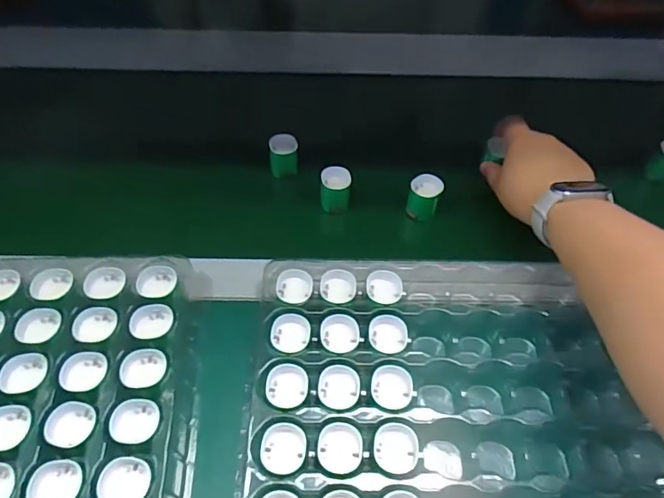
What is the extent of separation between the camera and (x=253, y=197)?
4.868 ft

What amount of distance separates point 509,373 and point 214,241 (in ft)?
4.04

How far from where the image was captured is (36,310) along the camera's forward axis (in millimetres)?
356

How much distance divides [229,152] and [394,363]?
1201mm

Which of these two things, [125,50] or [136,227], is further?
[136,227]

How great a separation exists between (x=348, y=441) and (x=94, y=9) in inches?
40.71

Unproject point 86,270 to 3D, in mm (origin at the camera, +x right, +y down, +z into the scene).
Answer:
(-190, 17, 373)

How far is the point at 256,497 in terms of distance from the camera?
0.934 feet

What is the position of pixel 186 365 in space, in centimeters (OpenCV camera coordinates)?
(-10.8, 8.7, 36.0)

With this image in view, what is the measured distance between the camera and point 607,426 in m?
0.35

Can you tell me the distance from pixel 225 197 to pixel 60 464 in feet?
3.93

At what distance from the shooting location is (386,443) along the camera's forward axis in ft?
1.05

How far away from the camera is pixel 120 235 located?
1403mm

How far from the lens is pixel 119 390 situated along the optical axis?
322 mm

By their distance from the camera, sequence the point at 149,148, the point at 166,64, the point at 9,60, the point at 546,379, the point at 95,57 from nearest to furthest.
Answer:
the point at 546,379, the point at 9,60, the point at 95,57, the point at 166,64, the point at 149,148

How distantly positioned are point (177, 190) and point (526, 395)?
122.4 cm

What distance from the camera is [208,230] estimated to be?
1465mm

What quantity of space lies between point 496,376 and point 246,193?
1.20 m

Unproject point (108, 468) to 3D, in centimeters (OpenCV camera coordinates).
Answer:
(-13.6, 13.4, 29.4)

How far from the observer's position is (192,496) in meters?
0.32

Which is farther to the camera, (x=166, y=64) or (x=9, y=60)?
(x=166, y=64)

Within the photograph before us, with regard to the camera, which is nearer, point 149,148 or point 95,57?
point 95,57

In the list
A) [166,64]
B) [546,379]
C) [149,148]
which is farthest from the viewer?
[149,148]
